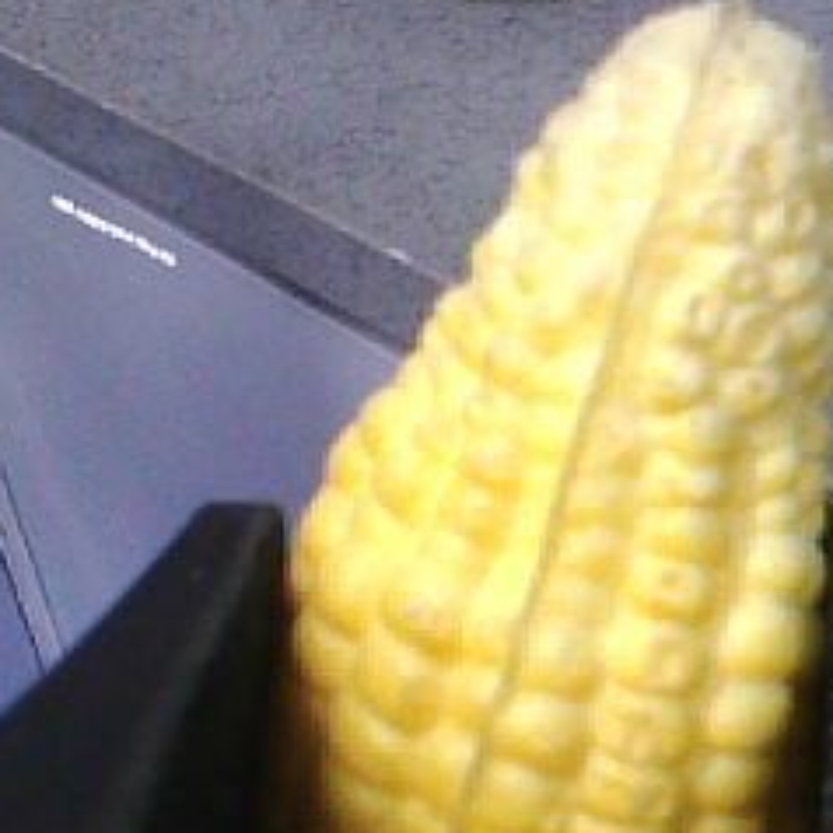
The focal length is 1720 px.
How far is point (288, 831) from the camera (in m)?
0.10
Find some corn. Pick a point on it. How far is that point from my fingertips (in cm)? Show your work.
Where the fingertips would meet: pixel (555, 614), depth ≈ 12.0 cm
Corn: pixel (544, 736), depth ≈ 9.7 cm
Ahead = object depth − fingertip depth = 9.7 − 12.0 = -2.3 cm
Right of the fingertips ≈ -0.1 cm
Down from the fingertips ≈ 0.1 cm
Total distance = √(ahead² + right² + down²) = √((-2.3)² + (-0.1)² + 0.1²) = 2.3 cm
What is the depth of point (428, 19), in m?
0.69
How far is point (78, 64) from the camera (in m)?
0.68
